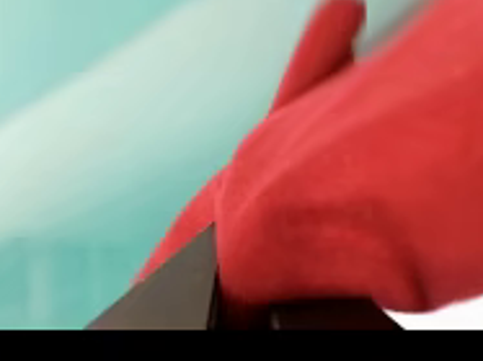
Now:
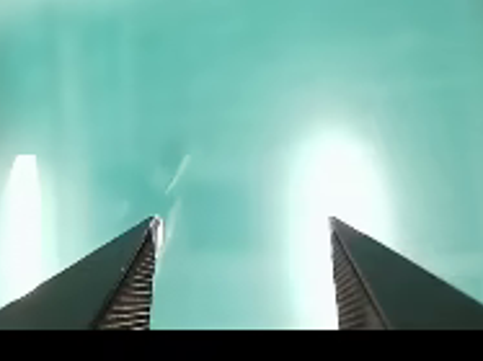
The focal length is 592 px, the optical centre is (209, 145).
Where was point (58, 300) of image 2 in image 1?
on the gripper
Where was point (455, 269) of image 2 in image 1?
out of view
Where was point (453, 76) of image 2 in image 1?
out of view
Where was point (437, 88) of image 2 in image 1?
out of view
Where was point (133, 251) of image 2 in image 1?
on the gripper
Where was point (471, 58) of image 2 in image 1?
out of view
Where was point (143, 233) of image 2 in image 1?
on the gripper
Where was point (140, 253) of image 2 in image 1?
on the gripper
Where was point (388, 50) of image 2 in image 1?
out of view
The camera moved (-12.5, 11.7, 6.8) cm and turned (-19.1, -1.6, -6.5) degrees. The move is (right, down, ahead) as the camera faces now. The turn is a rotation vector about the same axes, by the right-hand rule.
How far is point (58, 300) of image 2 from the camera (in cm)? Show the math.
Same point in image 1: it moves with the camera, so can't triangulate
Depth ≈ 11.4 cm
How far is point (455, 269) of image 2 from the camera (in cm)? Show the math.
Same point in image 1: out of view, so can't triangulate
Depth ≈ 36.0 cm
